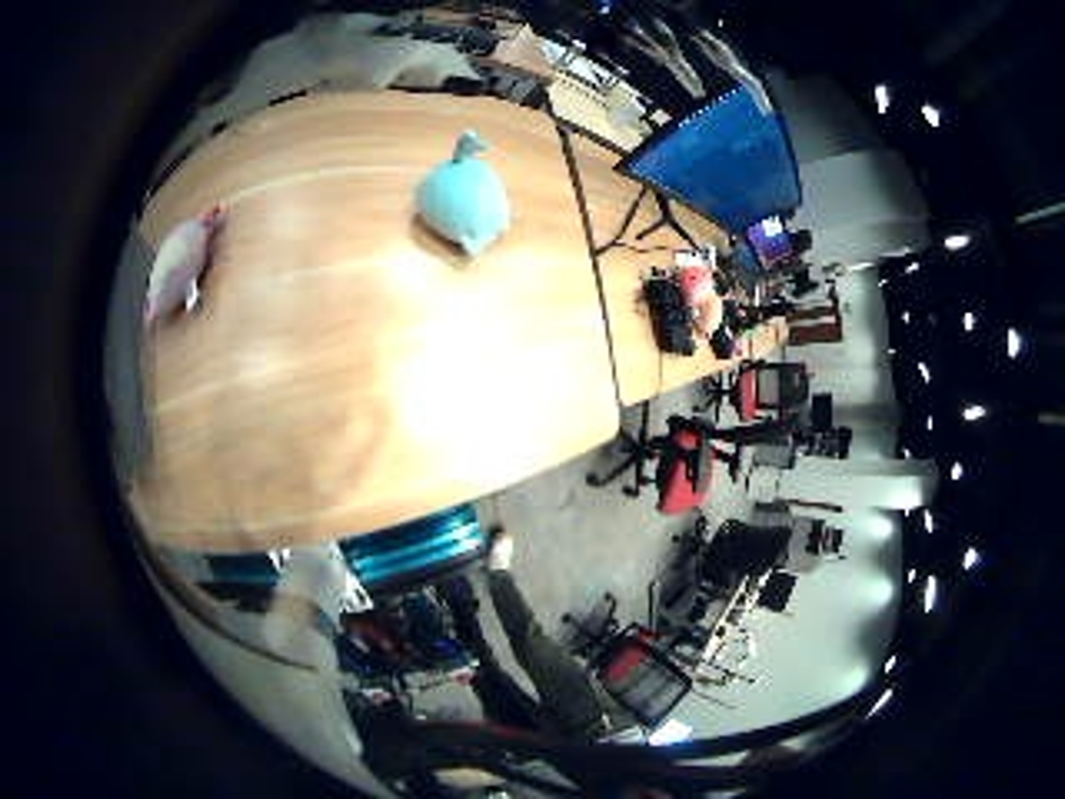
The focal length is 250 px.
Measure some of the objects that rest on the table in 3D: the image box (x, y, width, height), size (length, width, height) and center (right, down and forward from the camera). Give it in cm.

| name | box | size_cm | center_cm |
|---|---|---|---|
| light blue plush toy | [416, 130, 93, 126] | [12.5, 9.1, 9.3] | [-9.7, -23.4, 25.1] |

